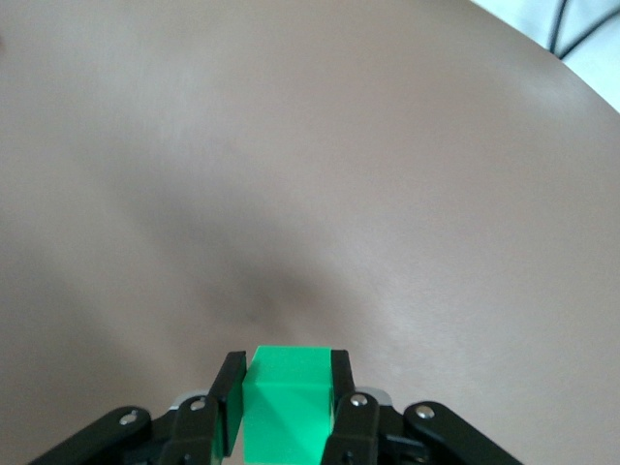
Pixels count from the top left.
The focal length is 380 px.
For the green cube located at (x=288, y=403) versus the spot at (x=360, y=301), closer to the camera is the green cube located at (x=288, y=403).
The range from the camera to the spot at (x=172, y=74) is 32.8 cm.
The distance separating the green cube located at (x=288, y=403) and the spot at (x=282, y=62) is roughly 27.6 cm.
The z-distance from the camera to the spot at (x=282, y=62) is 31.9 cm.
By my estimate, the spot at (x=179, y=116) is 32.2 cm from the camera.
The camera sees the spot at (x=70, y=159) at a depth of 32.6 cm.
